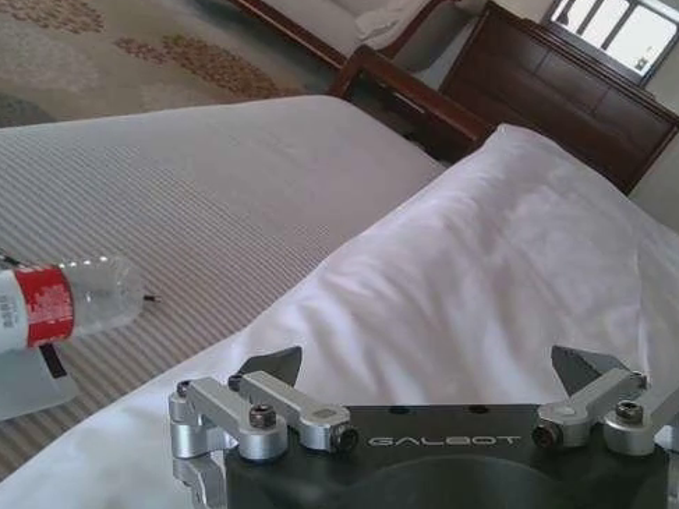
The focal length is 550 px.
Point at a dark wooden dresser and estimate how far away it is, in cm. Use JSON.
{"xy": [515, 74], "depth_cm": 288.5}
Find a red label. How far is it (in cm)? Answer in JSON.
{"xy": [43, 286], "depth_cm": 41.9}
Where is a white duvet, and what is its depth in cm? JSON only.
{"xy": [517, 255], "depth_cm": 71.3}
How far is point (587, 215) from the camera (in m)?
1.016
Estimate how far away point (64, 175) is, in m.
0.650
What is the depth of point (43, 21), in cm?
200.1
